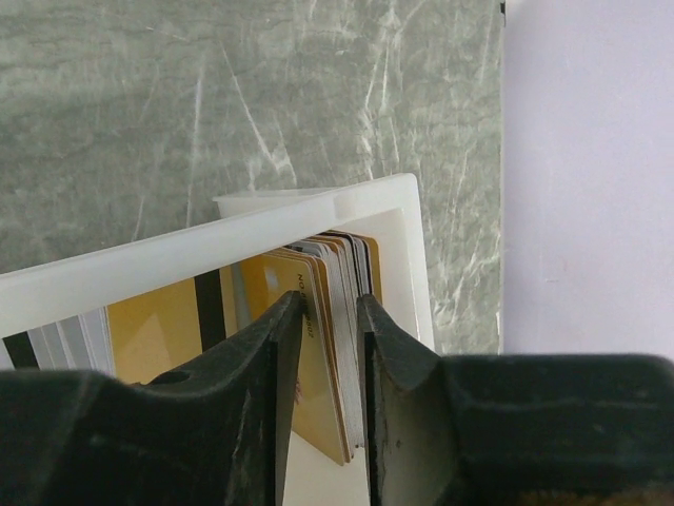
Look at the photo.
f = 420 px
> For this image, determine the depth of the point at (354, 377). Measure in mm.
Somewhere near 157 mm.
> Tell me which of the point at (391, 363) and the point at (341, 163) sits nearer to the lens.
I'd say the point at (391, 363).
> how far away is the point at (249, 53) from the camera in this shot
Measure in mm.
The depth is 182 mm.
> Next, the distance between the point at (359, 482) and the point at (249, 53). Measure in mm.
Roughly 187 mm in a straight line.
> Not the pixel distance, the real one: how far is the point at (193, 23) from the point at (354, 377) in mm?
Just about 154 mm.
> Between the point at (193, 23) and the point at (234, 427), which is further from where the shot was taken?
The point at (193, 23) is more distant.
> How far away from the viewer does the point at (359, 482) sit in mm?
The camera is 166 mm from the point at (359, 482).
